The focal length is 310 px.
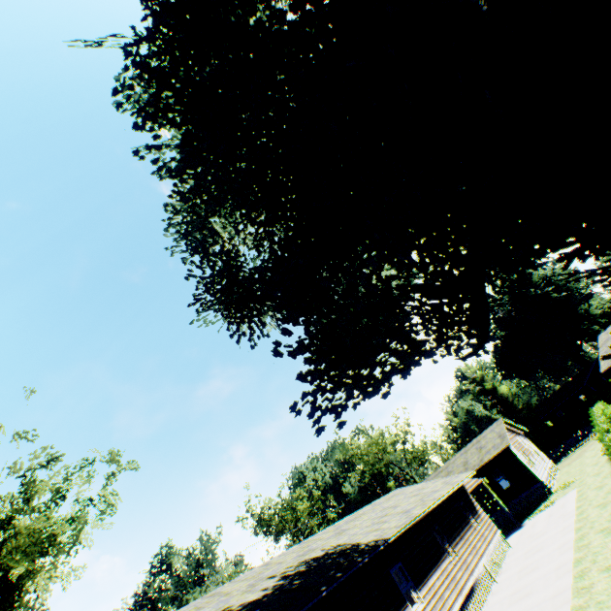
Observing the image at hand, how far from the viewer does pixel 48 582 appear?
14.1 m

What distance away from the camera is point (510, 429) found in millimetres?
34610

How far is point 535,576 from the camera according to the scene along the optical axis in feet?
47.1

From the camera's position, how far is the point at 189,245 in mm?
21058

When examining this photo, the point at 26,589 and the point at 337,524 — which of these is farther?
the point at 337,524

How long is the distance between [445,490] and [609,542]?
787cm

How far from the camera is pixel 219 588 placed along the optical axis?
13479mm

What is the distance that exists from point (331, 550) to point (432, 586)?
4935 mm

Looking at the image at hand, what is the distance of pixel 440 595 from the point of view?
13911mm

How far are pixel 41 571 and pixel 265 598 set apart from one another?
11.9 meters

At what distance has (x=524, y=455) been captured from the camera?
99.5 feet

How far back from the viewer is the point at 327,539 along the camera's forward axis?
52.9ft

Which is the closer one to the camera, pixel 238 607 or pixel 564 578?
pixel 238 607

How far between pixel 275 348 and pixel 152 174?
12.6 m

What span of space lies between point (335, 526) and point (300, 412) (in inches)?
453

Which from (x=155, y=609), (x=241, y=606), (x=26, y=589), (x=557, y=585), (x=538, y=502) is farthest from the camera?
(x=155, y=609)

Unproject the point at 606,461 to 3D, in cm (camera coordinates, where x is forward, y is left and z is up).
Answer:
(2360, -2297, -1189)

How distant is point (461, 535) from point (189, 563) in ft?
268

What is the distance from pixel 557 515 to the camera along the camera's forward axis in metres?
20.2

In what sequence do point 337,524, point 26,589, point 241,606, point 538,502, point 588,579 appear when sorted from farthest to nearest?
point 538,502 → point 337,524 → point 26,589 → point 588,579 → point 241,606

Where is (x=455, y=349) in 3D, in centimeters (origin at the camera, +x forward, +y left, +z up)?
(1164, -563, -167)

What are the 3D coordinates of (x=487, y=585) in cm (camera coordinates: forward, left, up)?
(1768, -1038, -1599)

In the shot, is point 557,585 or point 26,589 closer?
point 557,585
